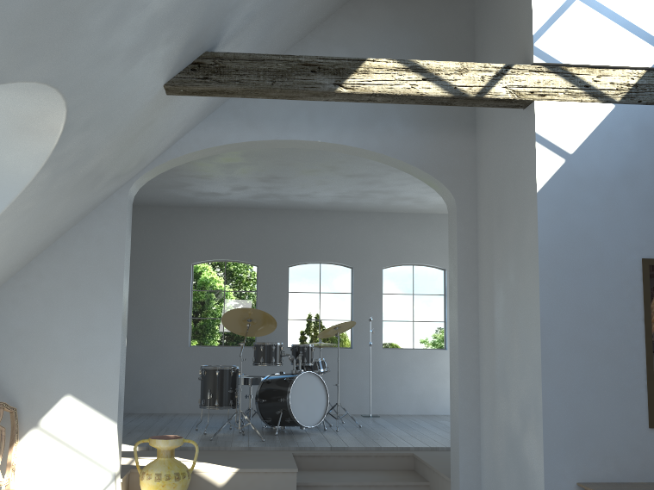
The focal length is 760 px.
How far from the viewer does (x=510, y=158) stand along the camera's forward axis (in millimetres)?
5347

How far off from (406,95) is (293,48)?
1.60 meters

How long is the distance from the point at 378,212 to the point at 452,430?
18.4 ft

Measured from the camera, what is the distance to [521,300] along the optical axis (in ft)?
16.6

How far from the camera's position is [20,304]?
18.6ft

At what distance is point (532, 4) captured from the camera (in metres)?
5.00

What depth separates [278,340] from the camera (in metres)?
10.9

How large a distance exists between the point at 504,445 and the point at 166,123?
327cm

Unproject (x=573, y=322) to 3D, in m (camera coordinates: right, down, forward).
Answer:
(1.52, 0.48, 4.76)

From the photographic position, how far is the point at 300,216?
36.7 ft

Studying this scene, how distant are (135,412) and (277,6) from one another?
23.6 ft

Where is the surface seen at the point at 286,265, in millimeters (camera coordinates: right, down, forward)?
(-589, 300, 11082)

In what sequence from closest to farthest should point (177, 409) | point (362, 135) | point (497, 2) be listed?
point (497, 2), point (362, 135), point (177, 409)

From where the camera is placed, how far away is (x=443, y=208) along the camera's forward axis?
11.0 meters

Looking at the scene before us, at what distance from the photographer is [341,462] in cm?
736

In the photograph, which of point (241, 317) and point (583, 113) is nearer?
point (583, 113)

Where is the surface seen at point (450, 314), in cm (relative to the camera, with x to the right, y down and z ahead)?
(100, 57, 621)

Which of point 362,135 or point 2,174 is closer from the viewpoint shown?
point 2,174

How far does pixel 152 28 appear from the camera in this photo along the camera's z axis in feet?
12.8

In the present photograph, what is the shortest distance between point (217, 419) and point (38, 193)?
5.86m

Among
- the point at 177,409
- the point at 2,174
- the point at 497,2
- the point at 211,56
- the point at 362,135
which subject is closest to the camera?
the point at 2,174

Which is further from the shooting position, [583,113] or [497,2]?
[497,2]

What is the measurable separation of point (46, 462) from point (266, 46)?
3442mm
